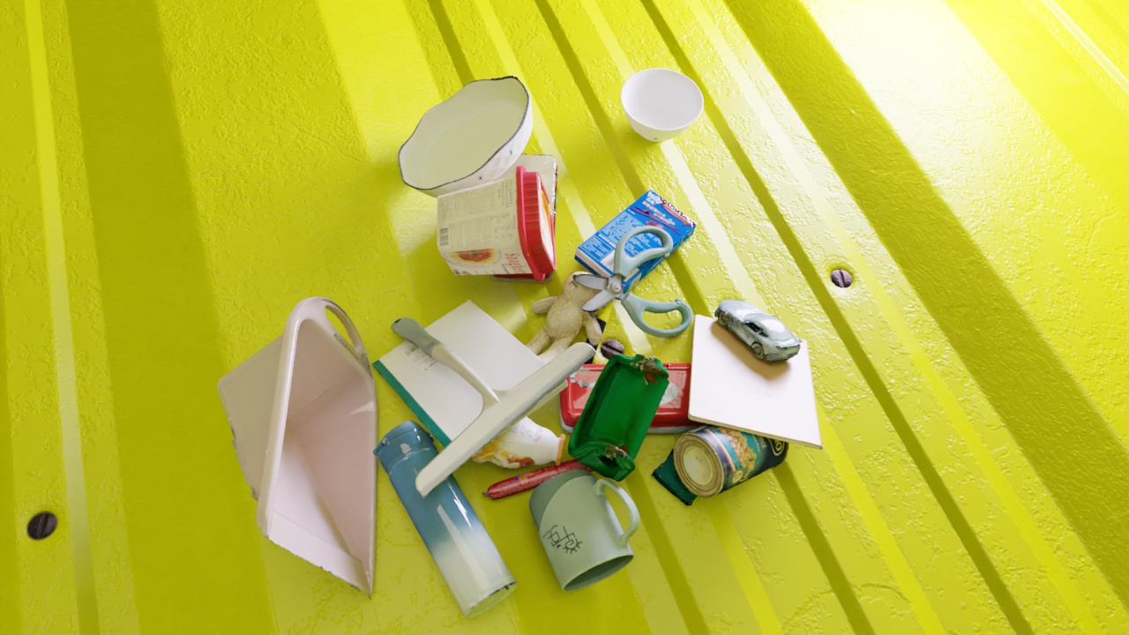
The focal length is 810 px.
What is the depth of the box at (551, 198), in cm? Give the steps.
Edge pixels: (531, 154), (524, 282)
Real size across the line of sight: about 16.7 cm
Size in the image = sqrt((531 - 524)^2 + (282 - 154)^2) = 128 px
Distance from the camera = focal length * real size / size in the image = 810 * 16.7 / 128 = 105.7 cm
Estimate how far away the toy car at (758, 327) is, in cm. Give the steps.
Edge pixels: (724, 300), (789, 358)
Real size across the line of sight: about 10.8 cm
Size in the image = sqrt((789 - 724)^2 + (358 - 300)^2) = 87 px
Distance from the camera = focal length * real size / size in the image = 810 * 10.8 / 87 = 100.6 cm
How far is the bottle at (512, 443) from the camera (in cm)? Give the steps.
Edge pixels: (472, 457), (563, 446)
Real size across the line of sight: about 10.4 cm
Size in the image = sqrt((563 - 472)^2 + (457 - 446)^2) = 92 px
Distance from the camera = focal length * real size / size in the image = 810 * 10.4 / 92 = 91.6 cm
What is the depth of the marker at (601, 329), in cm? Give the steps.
Edge pixels: (598, 310), (593, 363)
Real size across the line of sight: about 6.7 cm
Size in the image = sqrt((598 - 593)^2 + (363 - 310)^2) = 53 px
Distance from the camera = focal length * real size / size in the image = 810 * 6.7 / 53 = 102.4 cm
